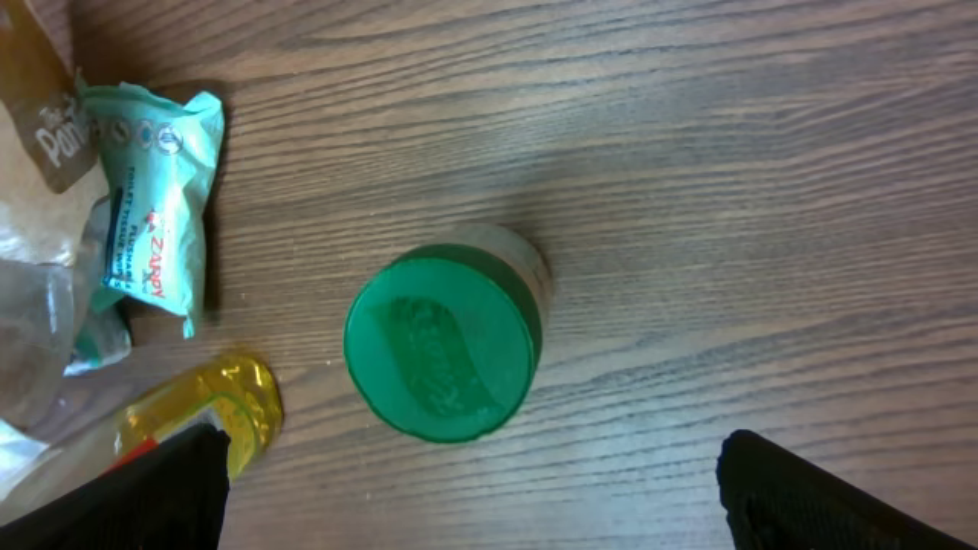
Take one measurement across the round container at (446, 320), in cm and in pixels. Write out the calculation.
Actual size ≈ 6.2 cm
Edges: (357, 298), (538, 358)
Size in pixels = sqrt((538 - 357)^2 + (358 - 298)^2) = 191 px
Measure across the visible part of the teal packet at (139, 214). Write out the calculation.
Actual size ≈ 9.8 cm
Edges: (131, 295), (153, 95)
Size in pixels = sqrt((153 - 131)^2 + (295 - 95)^2) = 201 px
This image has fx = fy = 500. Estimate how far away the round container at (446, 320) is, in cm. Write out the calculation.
Depth = focal length * actual size / size in pixels = 500 * 6.2 / 191 = 16.2 cm
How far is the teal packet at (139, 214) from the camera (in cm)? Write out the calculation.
Depth = focal length * actual size / size in pixels = 500 * 9.8 / 201 = 24.4 cm
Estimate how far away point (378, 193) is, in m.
0.241
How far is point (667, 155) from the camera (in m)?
0.212
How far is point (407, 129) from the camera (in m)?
0.232
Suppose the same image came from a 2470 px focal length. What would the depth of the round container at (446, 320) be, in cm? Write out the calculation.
Depth = focal length * actual size / size in pixels = 2470 * 6.2 / 191 = 80.2 cm
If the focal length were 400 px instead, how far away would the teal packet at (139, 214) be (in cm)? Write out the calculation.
Depth = focal length * actual size / size in pixels = 400 * 9.8 / 201 = 19.5 cm
